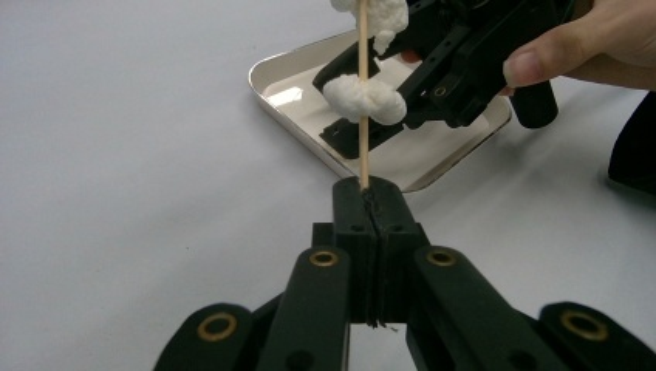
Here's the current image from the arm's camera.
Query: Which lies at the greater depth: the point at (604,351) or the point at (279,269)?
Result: The point at (279,269) is the farther one.
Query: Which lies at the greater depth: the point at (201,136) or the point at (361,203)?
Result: The point at (201,136) is the farther one.
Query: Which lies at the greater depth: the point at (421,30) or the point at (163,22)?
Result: The point at (163,22) is the farther one.
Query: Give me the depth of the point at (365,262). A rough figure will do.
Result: Roughly 79 millimeters from the viewpoint.
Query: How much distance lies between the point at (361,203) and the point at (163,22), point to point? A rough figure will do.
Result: Roughly 297 millimeters.
